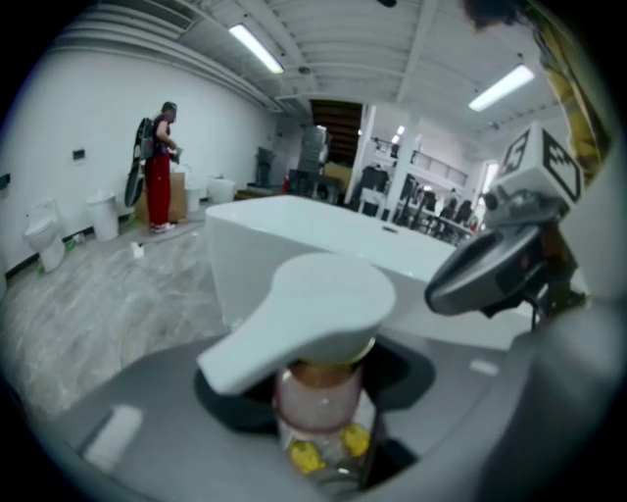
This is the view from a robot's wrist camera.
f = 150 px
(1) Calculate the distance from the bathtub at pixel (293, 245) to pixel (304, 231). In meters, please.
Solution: 0.659 m
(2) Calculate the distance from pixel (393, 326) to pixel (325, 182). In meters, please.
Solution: 2.665 m
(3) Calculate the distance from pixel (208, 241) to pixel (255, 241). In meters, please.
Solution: 0.205 m
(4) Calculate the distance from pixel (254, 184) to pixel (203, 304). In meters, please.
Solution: 3.750 m
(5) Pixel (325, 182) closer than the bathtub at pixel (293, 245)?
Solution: no
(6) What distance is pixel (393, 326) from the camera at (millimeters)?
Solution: 359 mm
